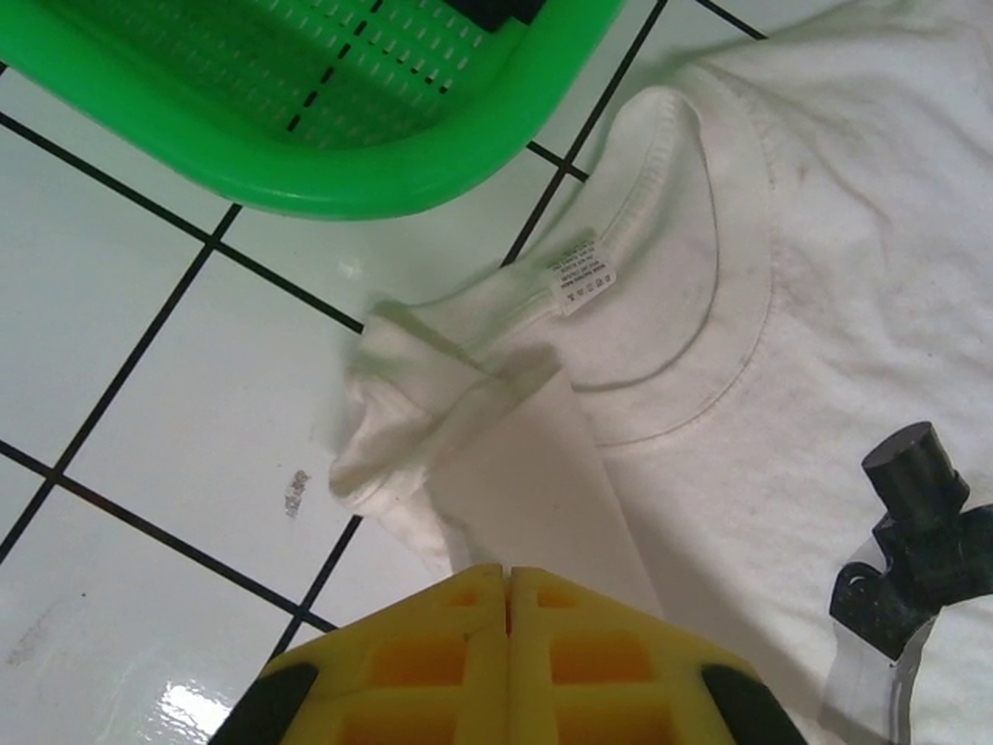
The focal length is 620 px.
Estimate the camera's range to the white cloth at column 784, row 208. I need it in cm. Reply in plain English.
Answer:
Along the camera's viewing axis, the white cloth at column 784, row 208 is 26.0 cm out.
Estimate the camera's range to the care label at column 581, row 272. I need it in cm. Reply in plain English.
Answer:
Along the camera's viewing axis, the care label at column 581, row 272 is 24.6 cm out.
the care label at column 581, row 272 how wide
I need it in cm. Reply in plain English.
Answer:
The true width of the care label at column 581, row 272 is 2.6 cm.
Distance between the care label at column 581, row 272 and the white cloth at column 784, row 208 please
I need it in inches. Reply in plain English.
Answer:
The Euclidean distance from the care label at column 581, row 272 to the white cloth at column 784, row 208 measures 3.8 in.
